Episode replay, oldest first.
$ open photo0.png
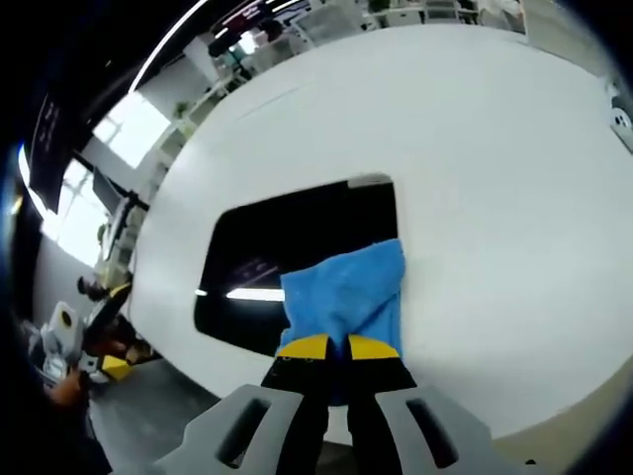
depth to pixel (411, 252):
0.14 m
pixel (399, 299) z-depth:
0.12 m
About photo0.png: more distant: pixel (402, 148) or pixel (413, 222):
Pixel (402, 148)
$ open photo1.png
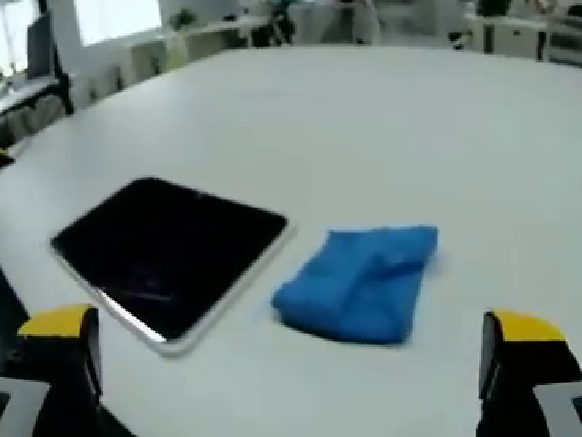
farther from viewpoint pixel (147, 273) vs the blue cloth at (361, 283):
Pixel (147, 273)
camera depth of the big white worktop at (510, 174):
0.32 m
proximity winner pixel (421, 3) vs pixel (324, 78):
Pixel (324, 78)
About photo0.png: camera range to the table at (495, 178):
0.13 m
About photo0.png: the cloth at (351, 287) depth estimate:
0.11 m
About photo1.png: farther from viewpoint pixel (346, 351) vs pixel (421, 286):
Pixel (421, 286)
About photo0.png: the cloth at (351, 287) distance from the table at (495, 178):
0.15 m
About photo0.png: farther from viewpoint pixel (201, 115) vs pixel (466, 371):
Pixel (201, 115)
